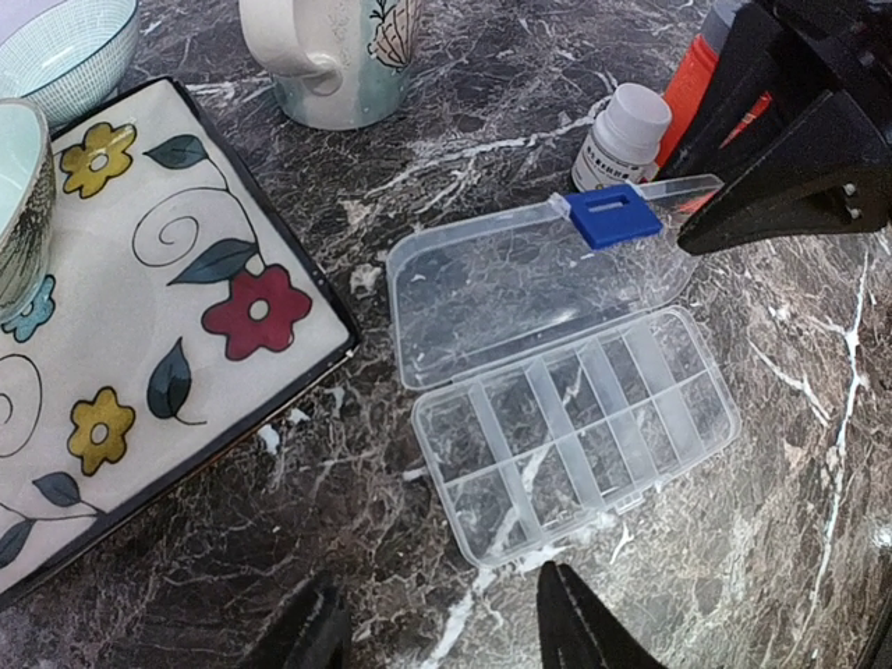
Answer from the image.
In this image, the farther of the floral tray at <181, 319> and the blue latch from the gripper's fingertips is the floral tray.
The side of the image the small white bottle must move toward to reach the floral tray at <181, 319> is the left.
The answer for where the floral tray at <181, 319> is vertically in the image relative to the small white bottle is down.
Against the blue latch, in depth from the camera, the small white bottle is farther.
